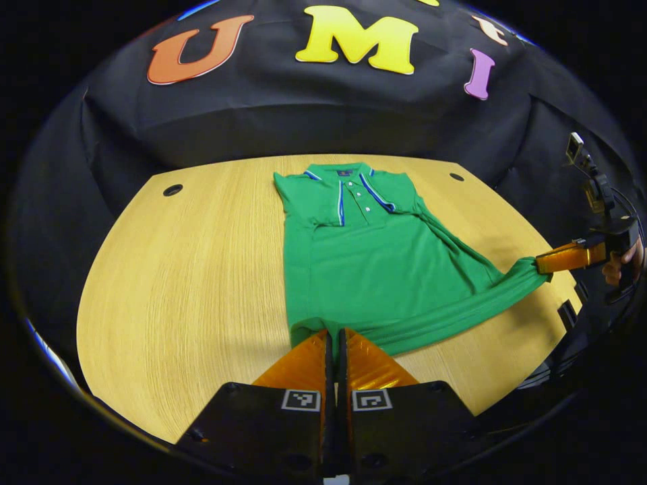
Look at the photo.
Say the depth of the shirt at (374, 269). (Unit: inches)
Answer:
10.7 inches
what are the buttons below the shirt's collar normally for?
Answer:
They fasten or open the neck of the shirt.
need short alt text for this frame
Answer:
Fisheye view of two grippers holding the hem of a polo shirt laid out on a wooden table.
Looking at this photo, is the collar at (323, 170) or the table at (192, 283) farther from where the picture was taken?
Answer:
the collar
At what distance from the camera does point (353, 201) appear in inches?
Answer:
15.5 inches
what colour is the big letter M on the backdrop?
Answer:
The M is yellow.
From the camera, how far is point (220, 246) in inches?
Answer:
11.3 inches
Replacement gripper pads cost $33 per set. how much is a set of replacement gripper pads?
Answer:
$33 per set
